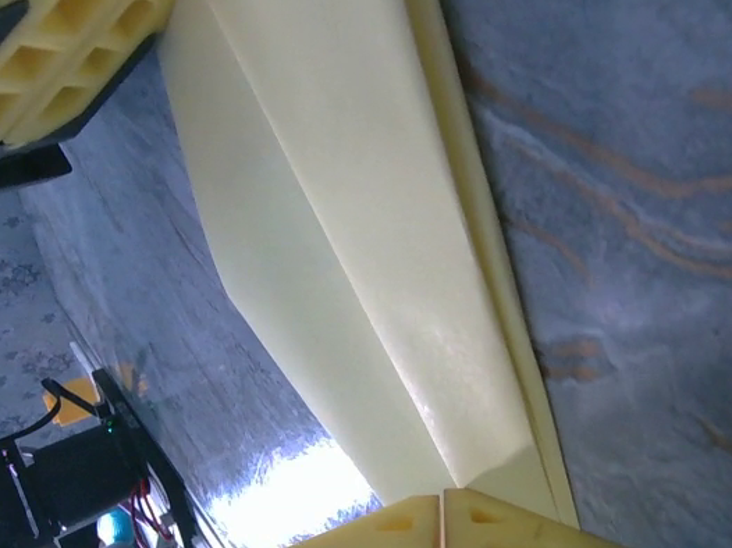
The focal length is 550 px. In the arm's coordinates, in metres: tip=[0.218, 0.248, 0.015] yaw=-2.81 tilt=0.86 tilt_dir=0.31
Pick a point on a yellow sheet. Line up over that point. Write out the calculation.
Yellow sheet: at (320, 116)
Where the gripper would land: (460, 507)
Gap right in the image ≈ -0.027 m
Gap up in the image ≈ 0.064 m
Image right, in the arm's axes = (cos(yaw), sin(yaw)) = (cos(-2.81), sin(-2.81)) = (-0.946, -0.326)
Image up, in the arm's axes = (-sin(yaw), cos(yaw)) = (0.326, -0.946)
Move = gap right × image right + gap up × image up = -0.027 × (-0.946, -0.326) + 0.064 × (0.326, -0.946) = (0.046, -0.052) m
Goal = tip + move = (0.218, 0.248) + (0.046, -0.052) = (0.264, 0.196) m
Length of the move = √(0.046² + (-0.052)²) = 0.069 m
Lined up to begin with (within 0.02 m)? 0.069 ≥ 0.02, so no
